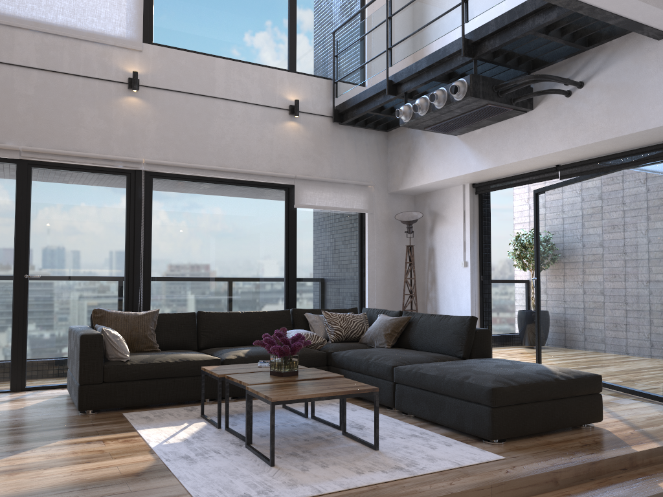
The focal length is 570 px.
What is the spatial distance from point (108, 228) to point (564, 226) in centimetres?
461

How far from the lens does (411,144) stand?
6.55 metres

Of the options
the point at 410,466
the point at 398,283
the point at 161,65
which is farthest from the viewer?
the point at 398,283

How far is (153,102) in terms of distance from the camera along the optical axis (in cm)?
564

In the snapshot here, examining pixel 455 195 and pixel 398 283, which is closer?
pixel 455 195

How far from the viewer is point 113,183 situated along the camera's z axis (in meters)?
5.50

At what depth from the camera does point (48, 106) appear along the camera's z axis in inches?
204

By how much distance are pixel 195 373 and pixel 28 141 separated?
2.60m

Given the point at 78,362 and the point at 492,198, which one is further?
the point at 492,198

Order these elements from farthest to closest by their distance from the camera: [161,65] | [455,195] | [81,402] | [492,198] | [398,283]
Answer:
[492,198], [398,283], [455,195], [161,65], [81,402]

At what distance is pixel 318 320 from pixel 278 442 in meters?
2.35

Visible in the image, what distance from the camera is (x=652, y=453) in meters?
3.30

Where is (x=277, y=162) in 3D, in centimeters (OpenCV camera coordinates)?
(-59, -104, 625)

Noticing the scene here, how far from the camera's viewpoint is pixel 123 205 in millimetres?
5540

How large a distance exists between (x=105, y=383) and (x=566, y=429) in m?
3.22

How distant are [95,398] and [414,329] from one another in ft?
8.78

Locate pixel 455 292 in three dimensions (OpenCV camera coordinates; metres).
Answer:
(1.39, 0.39, 6.43)

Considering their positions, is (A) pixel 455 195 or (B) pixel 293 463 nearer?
(B) pixel 293 463

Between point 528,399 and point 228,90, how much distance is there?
14.1 ft

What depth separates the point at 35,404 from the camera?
4.50 metres

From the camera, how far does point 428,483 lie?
271 centimetres

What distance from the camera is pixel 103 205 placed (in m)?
5.45

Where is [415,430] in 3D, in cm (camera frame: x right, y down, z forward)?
(54, 111, 367)
